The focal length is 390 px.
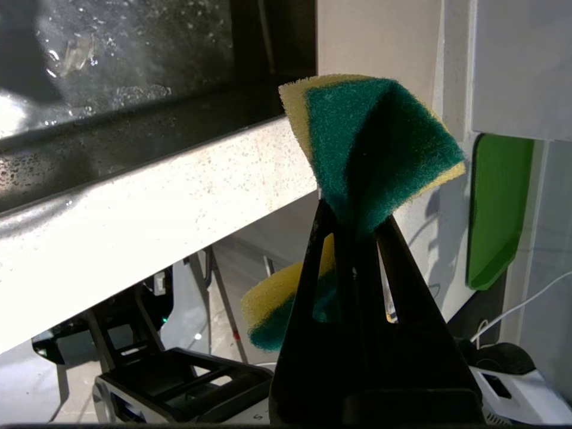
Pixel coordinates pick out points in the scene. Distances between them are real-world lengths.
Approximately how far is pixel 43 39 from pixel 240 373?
1.719 feet

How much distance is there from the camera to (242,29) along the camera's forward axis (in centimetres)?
59.3

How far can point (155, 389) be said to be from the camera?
2.300 feet

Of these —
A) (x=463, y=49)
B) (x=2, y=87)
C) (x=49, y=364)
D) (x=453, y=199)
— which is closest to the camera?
(x=2, y=87)

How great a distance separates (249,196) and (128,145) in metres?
0.130

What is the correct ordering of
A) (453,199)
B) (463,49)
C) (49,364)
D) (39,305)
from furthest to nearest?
(49,364) > (453,199) > (463,49) > (39,305)

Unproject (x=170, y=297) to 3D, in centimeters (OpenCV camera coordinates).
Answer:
(-31.2, 22.6, 108.1)

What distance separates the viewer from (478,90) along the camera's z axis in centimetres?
58.7

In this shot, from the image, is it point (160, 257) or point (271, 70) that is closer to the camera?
point (160, 257)

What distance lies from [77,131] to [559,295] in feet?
3.847

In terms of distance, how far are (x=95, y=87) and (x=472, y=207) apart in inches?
27.61

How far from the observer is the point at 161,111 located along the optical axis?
522mm

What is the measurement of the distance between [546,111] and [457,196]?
24.5 centimetres

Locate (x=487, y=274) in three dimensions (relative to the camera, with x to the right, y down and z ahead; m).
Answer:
(0.487, 0.147, 0.900)

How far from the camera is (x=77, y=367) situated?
0.994 m

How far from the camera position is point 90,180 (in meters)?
0.329

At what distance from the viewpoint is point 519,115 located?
556mm

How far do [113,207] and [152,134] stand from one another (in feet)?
0.391

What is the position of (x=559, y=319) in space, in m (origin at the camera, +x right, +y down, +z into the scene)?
(0.773, 0.296, 1.026)

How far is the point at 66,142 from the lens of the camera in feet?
1.471

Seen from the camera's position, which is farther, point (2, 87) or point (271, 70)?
point (271, 70)

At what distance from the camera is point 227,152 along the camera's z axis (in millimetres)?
390
